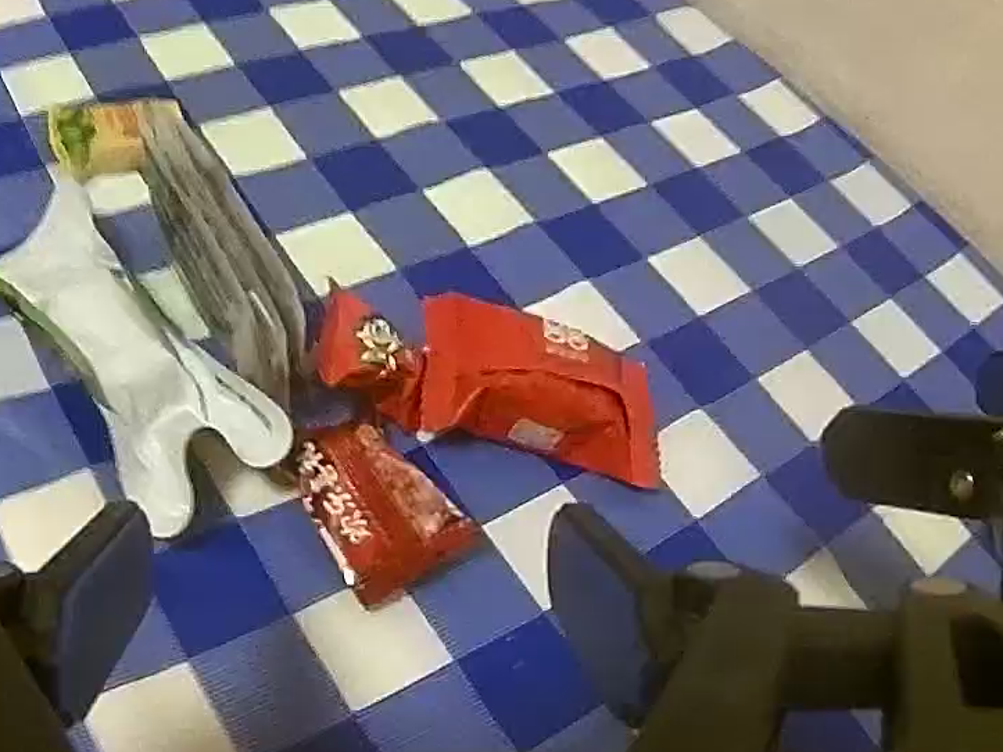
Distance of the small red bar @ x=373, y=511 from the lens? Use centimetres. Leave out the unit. 24.0
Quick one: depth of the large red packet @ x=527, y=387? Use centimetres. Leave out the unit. 26.3
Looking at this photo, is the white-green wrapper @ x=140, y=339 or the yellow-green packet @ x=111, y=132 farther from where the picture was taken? yellow-green packet
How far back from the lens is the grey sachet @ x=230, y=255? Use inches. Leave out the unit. 10.0
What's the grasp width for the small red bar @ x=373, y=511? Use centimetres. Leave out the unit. 2.8
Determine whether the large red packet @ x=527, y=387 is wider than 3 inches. No.
